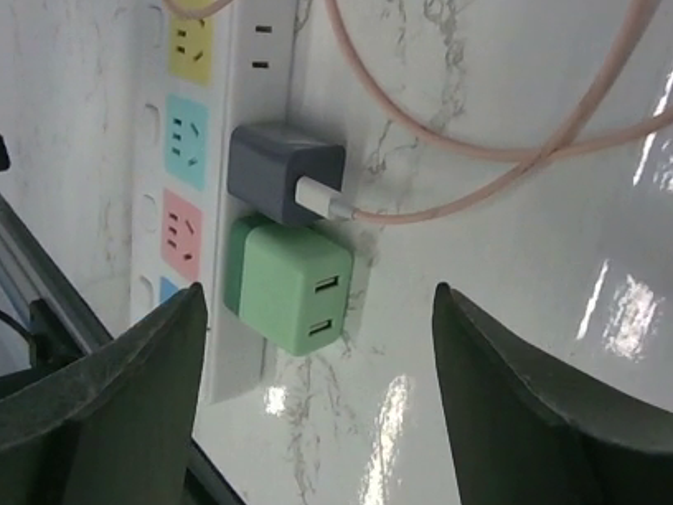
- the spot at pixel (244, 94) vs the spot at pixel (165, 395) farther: the spot at pixel (244, 94)
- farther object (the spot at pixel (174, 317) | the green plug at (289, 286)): the green plug at (289, 286)
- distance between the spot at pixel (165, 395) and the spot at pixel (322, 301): 12.7 centimetres
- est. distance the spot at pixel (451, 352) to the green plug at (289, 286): 10.6 centimetres
